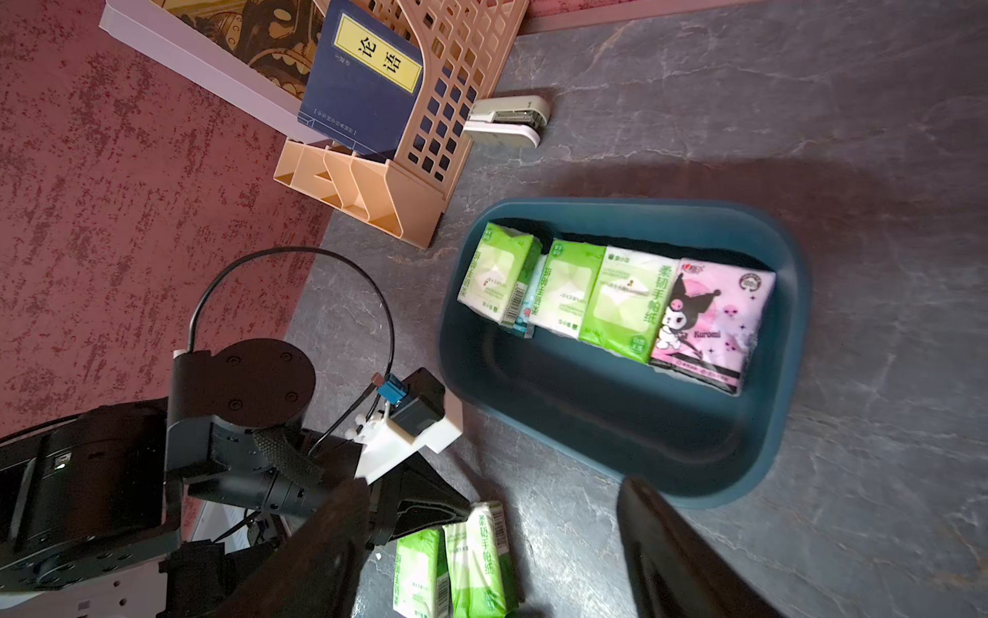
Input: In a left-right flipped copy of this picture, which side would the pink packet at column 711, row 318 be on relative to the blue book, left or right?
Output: left
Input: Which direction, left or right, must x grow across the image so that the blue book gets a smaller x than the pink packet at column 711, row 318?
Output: right
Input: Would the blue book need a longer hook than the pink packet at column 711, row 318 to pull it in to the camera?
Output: yes
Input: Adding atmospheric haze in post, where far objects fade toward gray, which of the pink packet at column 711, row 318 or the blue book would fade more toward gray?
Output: the blue book
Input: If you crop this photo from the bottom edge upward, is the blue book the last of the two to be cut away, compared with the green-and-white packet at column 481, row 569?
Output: yes
